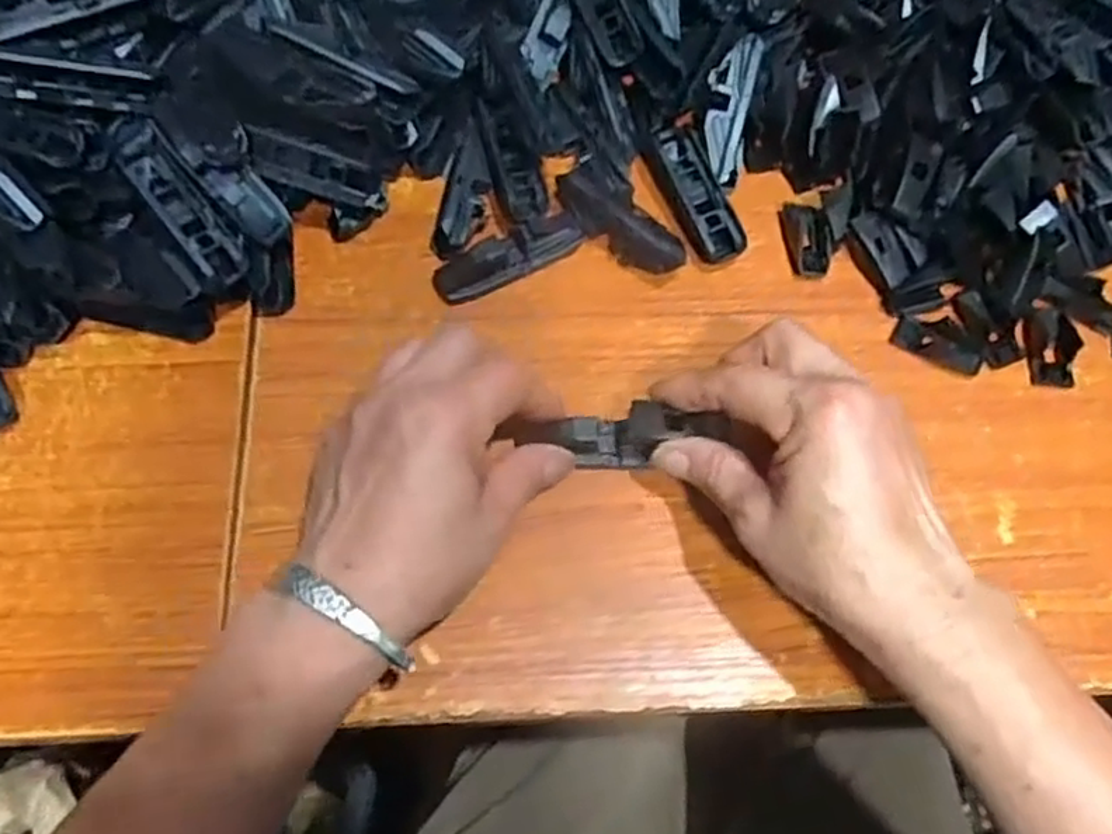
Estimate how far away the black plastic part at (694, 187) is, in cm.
43.0
